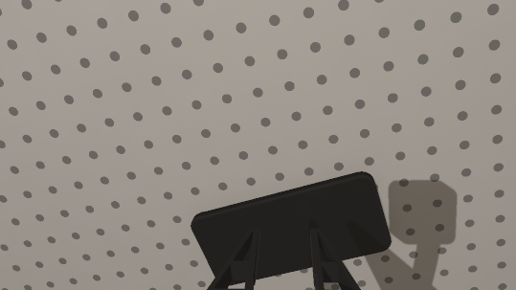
Lining the jaws up with the spot at x=435, y=250 requires a translation of 11.7 cm right and 9.4 cm down.
Right now, the spot at x=2, y=219 is 27.0 cm from the gripper tips.
Moving straight along its axis, the tool tip reaches the level of the phone after 9.6 cm.
Horizontally, the spot at x=34, y=222 is offset from the gripper to the left.
Lining my fingers up with the phone takes a sideways move of 0.4 cm right.
Depth-wise, along the approach, the spot at x=34, y=222 lies in front of the fingers by 11.4 cm.
